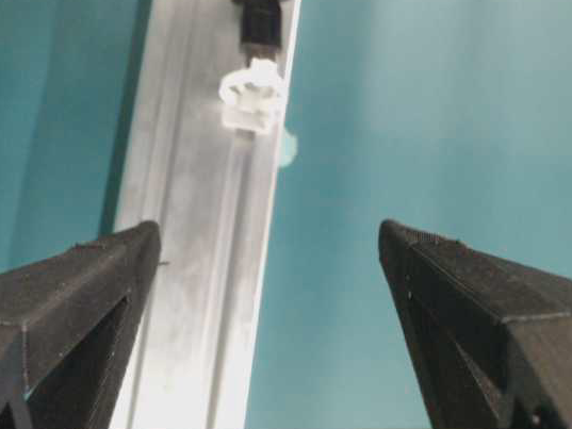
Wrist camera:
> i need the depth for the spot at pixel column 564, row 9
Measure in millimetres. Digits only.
328
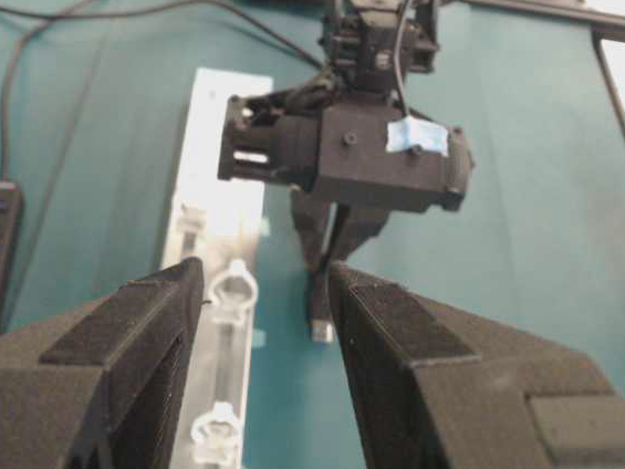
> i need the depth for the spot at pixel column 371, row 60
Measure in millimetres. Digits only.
349
